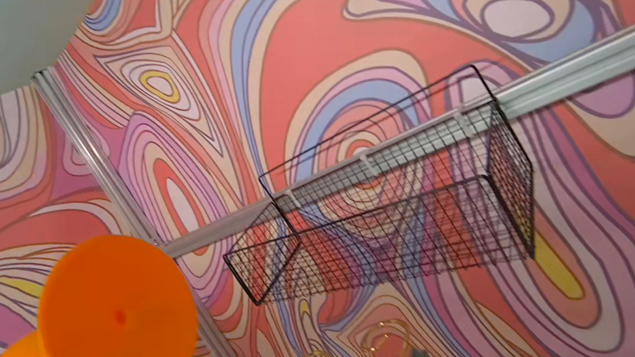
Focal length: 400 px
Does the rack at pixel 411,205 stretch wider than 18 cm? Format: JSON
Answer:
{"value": true}
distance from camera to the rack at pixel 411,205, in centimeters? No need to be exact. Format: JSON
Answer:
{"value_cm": 61}
